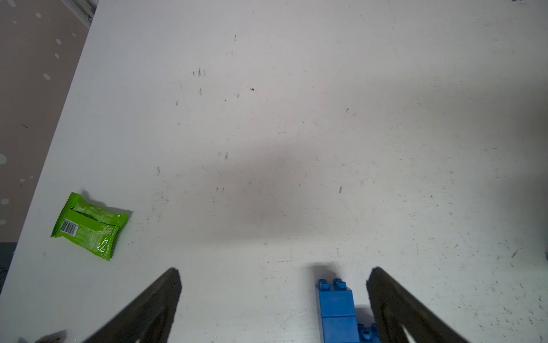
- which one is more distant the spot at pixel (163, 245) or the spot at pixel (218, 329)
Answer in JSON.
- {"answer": "spot at pixel (163, 245)"}
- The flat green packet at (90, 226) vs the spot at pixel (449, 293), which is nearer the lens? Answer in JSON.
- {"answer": "spot at pixel (449, 293)"}
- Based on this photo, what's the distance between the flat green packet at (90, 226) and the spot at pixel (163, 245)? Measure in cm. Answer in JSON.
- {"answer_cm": 9.3}
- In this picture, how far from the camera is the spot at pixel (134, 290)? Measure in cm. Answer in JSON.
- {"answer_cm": 22.6}
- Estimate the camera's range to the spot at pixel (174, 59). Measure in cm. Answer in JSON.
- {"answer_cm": 33.5}
